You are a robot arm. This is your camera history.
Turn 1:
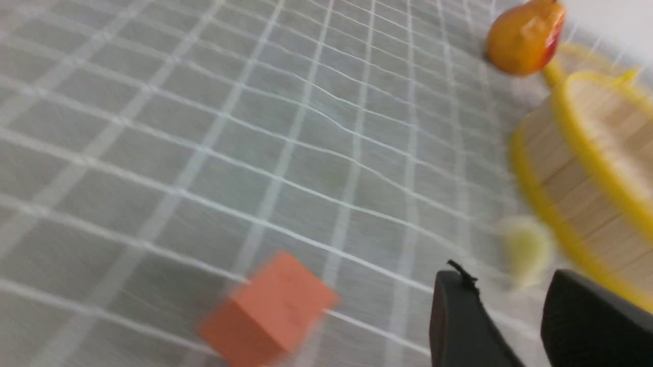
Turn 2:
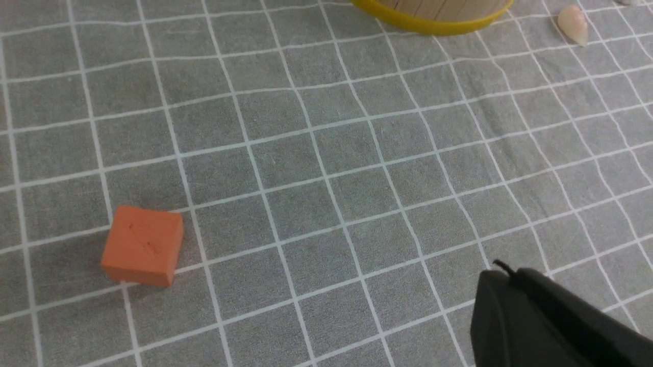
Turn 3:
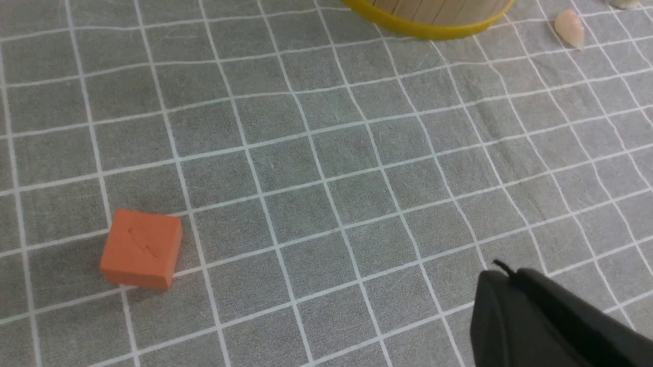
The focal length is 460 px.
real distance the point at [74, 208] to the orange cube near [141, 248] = 68 mm
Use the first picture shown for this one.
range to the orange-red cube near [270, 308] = 175 mm
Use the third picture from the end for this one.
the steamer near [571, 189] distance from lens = 354 mm
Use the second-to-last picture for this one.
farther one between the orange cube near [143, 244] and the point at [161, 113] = The point at [161, 113]
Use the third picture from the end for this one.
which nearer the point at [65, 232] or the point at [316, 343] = The point at [65, 232]
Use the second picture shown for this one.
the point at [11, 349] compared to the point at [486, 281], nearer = The point at [486, 281]
